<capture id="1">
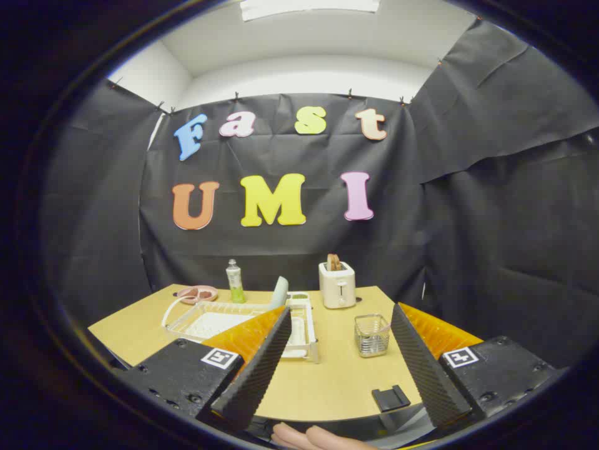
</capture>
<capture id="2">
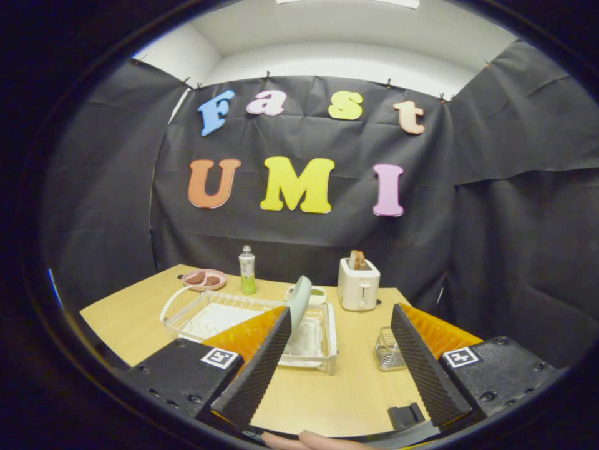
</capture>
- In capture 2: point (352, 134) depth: 974 millimetres
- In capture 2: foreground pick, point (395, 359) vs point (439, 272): point (395, 359)
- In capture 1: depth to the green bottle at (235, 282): 804 millimetres
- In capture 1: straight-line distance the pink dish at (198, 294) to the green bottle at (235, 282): 256 millimetres
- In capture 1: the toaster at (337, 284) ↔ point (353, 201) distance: 561 millimetres
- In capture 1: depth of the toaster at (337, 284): 699 millimetres
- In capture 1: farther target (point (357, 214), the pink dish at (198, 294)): point (357, 214)
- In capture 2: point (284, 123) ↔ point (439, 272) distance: 1310 millimetres
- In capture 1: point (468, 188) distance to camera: 627 millimetres
